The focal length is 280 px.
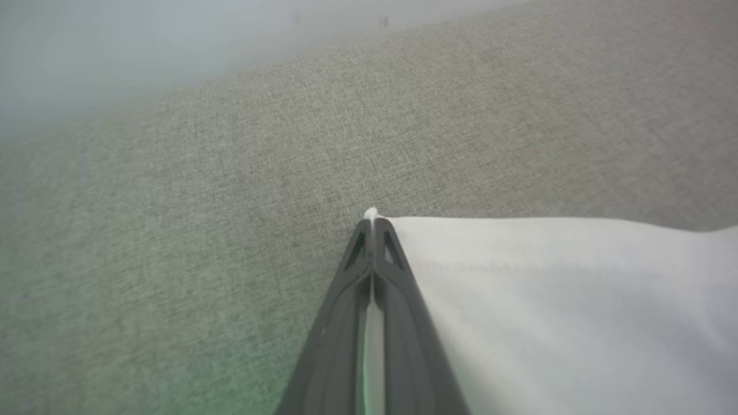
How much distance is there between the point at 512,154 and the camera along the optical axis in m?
0.095

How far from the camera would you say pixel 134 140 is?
3.85 inches

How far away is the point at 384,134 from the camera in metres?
0.099

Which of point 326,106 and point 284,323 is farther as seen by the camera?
point 326,106

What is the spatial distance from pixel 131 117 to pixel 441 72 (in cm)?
12.0

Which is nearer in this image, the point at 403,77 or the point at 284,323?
the point at 284,323

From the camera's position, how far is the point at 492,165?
94 millimetres

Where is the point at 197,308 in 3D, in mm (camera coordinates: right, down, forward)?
(-49, 25, 78)

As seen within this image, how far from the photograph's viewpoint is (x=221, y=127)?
0.099 meters

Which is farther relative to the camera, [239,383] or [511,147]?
[511,147]

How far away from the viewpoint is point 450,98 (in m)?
0.103

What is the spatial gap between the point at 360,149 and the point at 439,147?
27 millimetres

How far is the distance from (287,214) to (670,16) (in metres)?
0.221

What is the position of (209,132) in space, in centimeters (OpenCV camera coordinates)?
(-5.8, -3.2, 9.9)

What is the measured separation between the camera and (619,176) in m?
0.094

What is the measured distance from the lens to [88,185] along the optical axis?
0.296 feet

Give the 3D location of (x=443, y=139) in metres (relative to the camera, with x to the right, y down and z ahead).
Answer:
(0.026, -0.029, 0.098)

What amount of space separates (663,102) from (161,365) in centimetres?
20.2

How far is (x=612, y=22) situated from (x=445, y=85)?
0.103m

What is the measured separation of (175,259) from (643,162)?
0.162m

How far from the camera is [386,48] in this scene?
4.38 inches
